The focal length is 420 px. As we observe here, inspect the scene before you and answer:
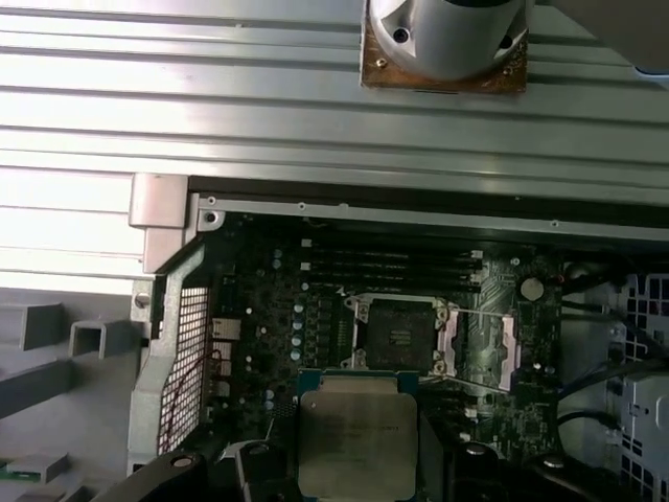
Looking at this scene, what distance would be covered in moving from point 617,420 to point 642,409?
109 millimetres

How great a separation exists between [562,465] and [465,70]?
14.11 inches

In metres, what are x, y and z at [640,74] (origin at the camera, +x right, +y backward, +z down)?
(0.301, -0.402, -0.177)

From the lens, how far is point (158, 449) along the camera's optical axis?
0.734ft

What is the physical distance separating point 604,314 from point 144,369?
1.271ft

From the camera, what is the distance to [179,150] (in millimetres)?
404

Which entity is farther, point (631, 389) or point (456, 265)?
point (456, 265)

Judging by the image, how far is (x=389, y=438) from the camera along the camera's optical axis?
14.8cm

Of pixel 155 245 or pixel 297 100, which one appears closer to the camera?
pixel 155 245

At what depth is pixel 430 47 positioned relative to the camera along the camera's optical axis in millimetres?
351

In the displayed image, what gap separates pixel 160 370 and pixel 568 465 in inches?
7.88

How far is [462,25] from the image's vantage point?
320 mm

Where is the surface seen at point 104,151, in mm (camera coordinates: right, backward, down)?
(-225, -405, -103)

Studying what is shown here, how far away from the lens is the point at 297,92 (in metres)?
0.406

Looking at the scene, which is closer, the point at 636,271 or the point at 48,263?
the point at 636,271

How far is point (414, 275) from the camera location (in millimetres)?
369

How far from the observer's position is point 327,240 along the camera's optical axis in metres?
0.370

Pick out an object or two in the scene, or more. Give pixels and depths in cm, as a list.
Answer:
- cpu (358, 431): 14.9 cm
